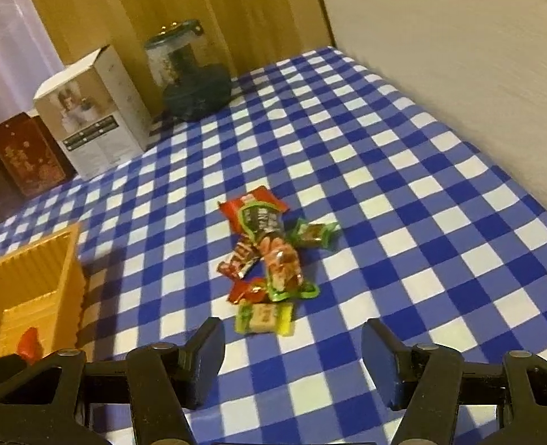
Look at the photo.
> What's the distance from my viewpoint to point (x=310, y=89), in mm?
657 mm.
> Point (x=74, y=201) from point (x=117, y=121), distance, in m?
0.153 m.
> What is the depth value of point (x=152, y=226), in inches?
20.4 in.
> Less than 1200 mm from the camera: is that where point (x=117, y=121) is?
Yes.
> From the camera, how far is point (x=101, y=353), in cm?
38.0 cm.
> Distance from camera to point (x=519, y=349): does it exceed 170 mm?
Yes.
